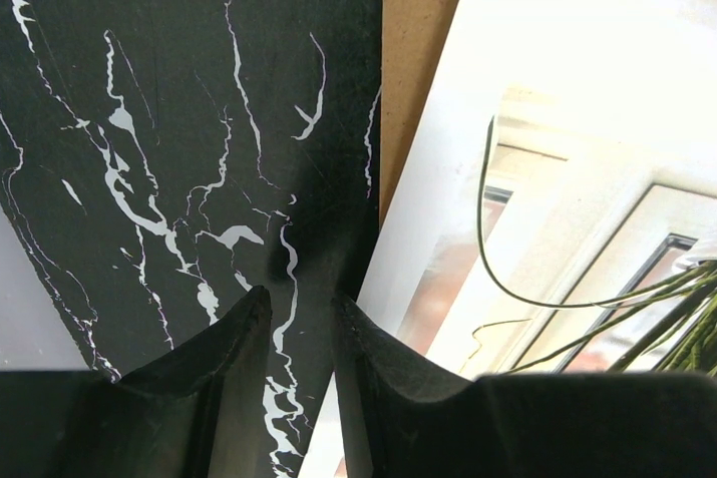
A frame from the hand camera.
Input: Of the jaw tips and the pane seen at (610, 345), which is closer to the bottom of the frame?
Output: The pane seen at (610, 345) is closer to the bottom edge than the jaw tips.
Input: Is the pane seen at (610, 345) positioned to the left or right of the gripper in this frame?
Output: It's right for the pane seen at (610, 345).
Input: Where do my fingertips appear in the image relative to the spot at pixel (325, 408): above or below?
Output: The fingertips appear above the spot at pixel (325, 408) in the image.
